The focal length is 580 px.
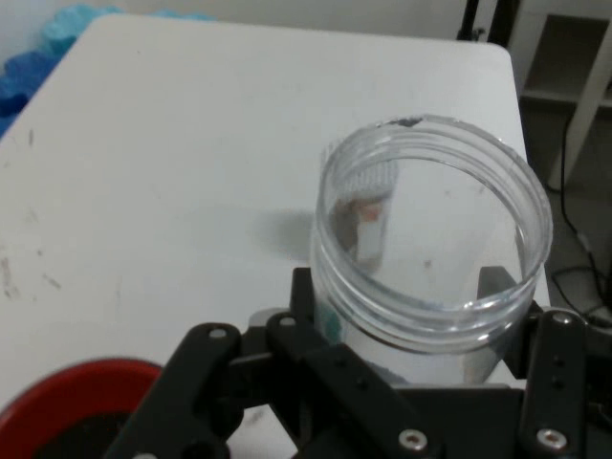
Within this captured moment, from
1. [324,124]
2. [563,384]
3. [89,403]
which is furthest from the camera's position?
[324,124]

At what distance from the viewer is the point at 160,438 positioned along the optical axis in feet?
0.333

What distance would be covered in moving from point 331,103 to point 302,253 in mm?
240

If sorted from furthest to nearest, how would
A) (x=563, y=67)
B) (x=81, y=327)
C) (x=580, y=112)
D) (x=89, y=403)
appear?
1. (x=563, y=67)
2. (x=580, y=112)
3. (x=81, y=327)
4. (x=89, y=403)

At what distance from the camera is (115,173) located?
63.0cm

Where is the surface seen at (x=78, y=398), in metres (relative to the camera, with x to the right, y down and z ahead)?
(-0.163, 0.122, 0.417)

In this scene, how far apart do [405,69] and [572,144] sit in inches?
27.15

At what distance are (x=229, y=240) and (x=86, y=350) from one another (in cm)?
16.2

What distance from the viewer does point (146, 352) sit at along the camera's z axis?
486 millimetres

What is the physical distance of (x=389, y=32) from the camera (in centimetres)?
118.3

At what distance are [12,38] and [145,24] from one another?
0.217 metres

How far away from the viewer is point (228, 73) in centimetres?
75.6

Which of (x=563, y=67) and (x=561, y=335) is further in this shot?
(x=563, y=67)

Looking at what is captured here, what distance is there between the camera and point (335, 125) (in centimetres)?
68.6

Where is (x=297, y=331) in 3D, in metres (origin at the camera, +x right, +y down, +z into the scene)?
(-0.002, 0.025, 0.140)

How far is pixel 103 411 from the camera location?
0.429m

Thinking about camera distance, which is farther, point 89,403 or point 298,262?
point 298,262

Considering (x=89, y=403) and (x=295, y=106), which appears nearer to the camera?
(x=89, y=403)

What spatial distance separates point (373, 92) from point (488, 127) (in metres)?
0.147

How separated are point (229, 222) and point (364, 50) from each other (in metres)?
0.353

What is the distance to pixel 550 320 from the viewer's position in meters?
0.140

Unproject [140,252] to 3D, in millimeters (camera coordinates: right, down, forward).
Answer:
(-160, 24, 557)

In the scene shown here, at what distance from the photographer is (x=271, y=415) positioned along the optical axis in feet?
1.478
